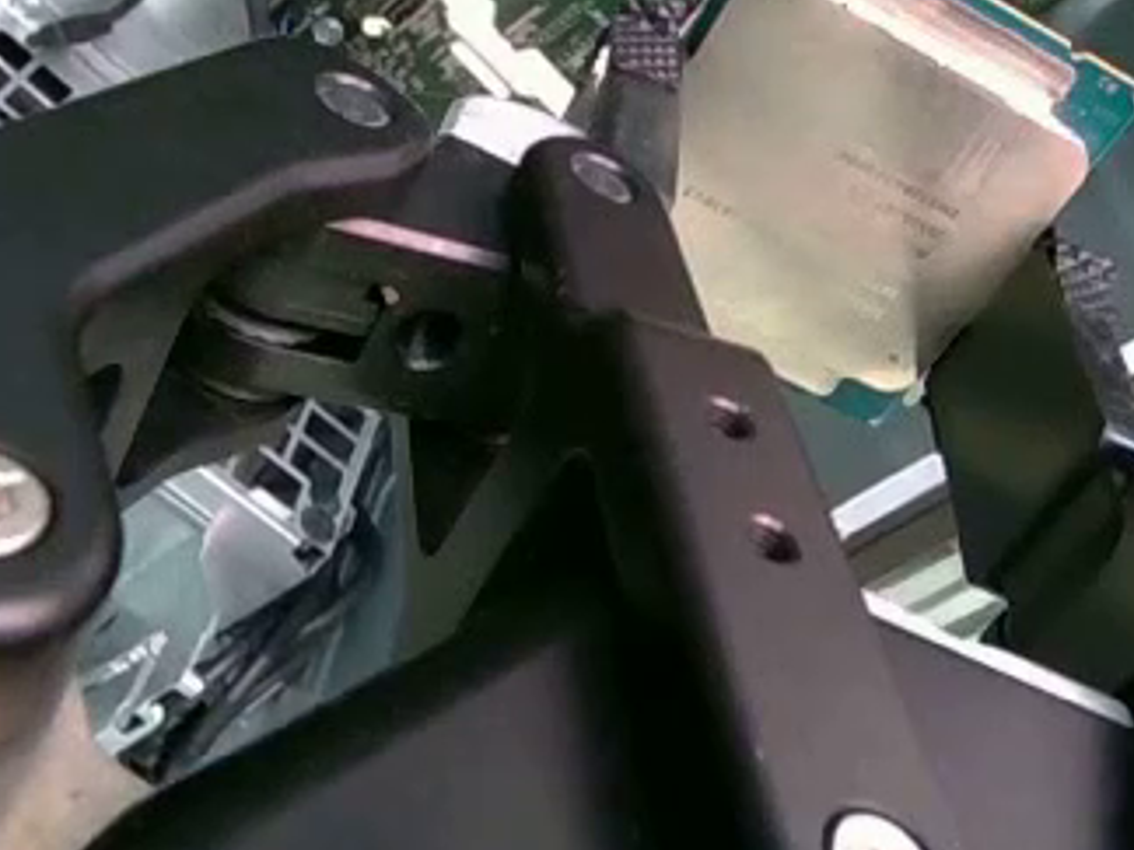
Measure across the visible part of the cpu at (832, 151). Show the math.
Actual size ~ 4.0 cm
Opposite edges: (683, 59), (1017, 265)
Apparent size = sqrt((1017 - 683)**2 + (265 - 59)**2) = 392 px
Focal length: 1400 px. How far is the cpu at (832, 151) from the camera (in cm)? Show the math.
Depth = focal length * actual size / apparent size = 1400 * 4.0 / 392 = 14.3 cm
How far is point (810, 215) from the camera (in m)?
0.146
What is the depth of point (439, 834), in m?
0.062
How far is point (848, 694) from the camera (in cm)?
7.1
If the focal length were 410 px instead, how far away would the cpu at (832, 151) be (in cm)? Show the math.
Depth = focal length * actual size / apparent size = 410 * 4.0 / 392 = 4.2 cm
